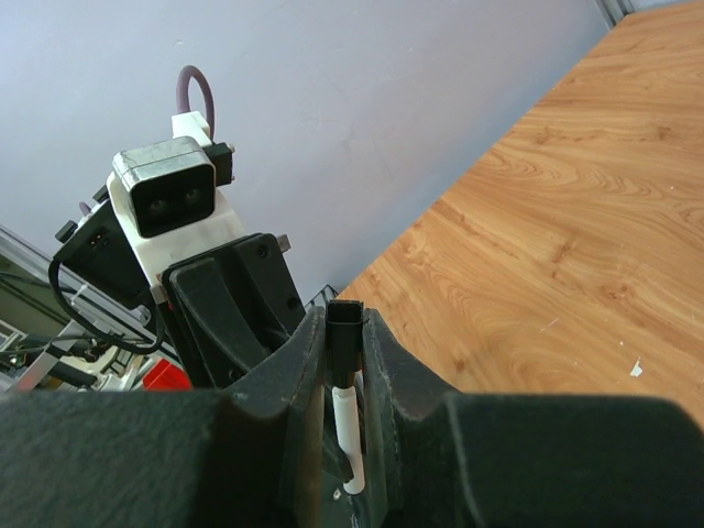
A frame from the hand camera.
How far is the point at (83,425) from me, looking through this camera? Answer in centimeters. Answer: 3.2 centimeters
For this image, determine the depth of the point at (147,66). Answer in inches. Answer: 25.6 inches
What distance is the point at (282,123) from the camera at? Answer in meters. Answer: 0.723 meters
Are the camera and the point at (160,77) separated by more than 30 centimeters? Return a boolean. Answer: true
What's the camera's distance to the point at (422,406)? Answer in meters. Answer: 0.070 meters
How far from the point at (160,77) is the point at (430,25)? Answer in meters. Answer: 0.449 meters
